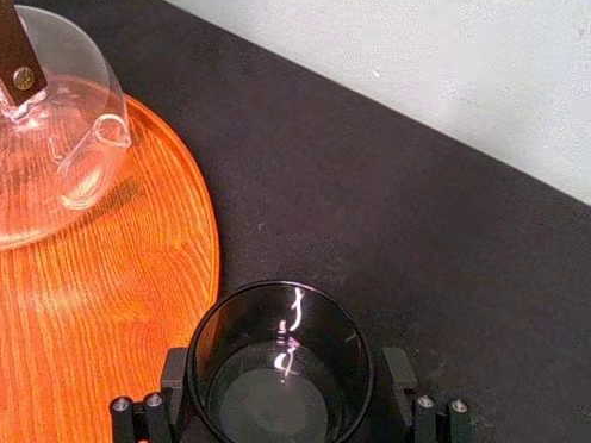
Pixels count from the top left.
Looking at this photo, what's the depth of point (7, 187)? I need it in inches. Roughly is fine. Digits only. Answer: 8
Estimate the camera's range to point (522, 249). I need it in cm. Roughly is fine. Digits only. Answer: 27
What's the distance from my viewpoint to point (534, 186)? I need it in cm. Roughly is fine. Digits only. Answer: 30
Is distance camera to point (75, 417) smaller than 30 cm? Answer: Yes.
